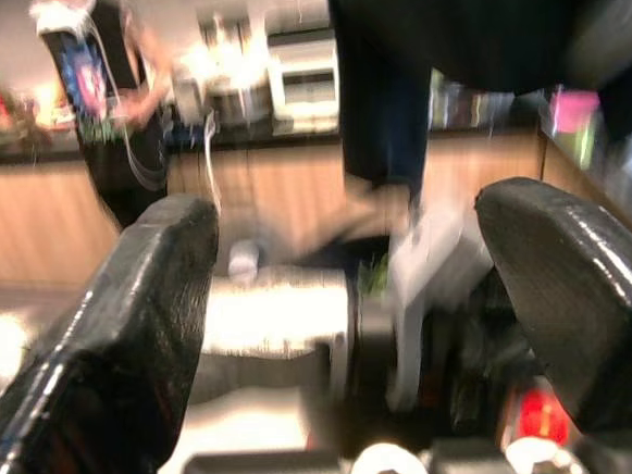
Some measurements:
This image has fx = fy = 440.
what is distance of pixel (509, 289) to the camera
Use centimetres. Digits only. 9.2
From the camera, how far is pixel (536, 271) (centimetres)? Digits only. 7.7
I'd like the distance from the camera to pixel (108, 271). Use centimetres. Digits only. 6.5
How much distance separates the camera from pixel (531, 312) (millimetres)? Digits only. 82
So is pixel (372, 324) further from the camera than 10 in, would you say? No
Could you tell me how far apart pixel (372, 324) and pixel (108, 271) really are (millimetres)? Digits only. 154
